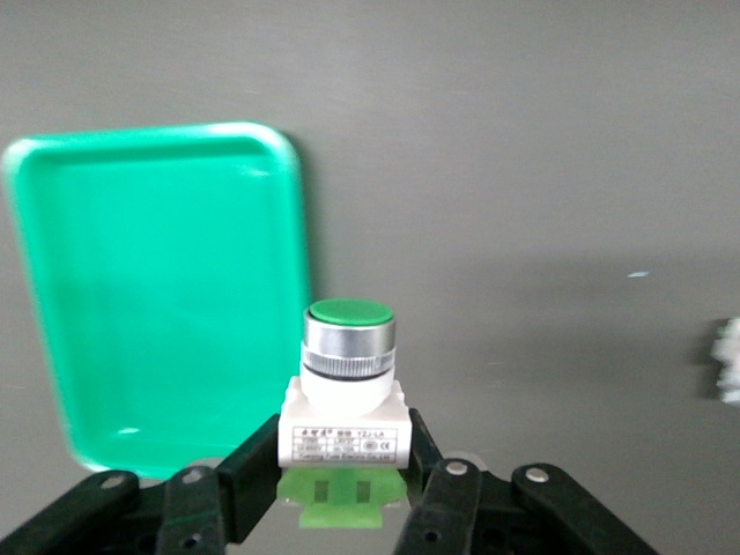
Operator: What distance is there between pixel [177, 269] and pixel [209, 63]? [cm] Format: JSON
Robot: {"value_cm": 18.2}
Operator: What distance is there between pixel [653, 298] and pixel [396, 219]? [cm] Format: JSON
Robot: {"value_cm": 21.2}
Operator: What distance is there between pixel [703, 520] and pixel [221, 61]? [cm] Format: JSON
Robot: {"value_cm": 56.4}
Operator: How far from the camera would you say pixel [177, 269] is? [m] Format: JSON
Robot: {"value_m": 0.414}
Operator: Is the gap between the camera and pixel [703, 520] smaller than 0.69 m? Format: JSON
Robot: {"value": true}
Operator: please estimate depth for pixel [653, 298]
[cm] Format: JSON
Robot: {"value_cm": 34.8}
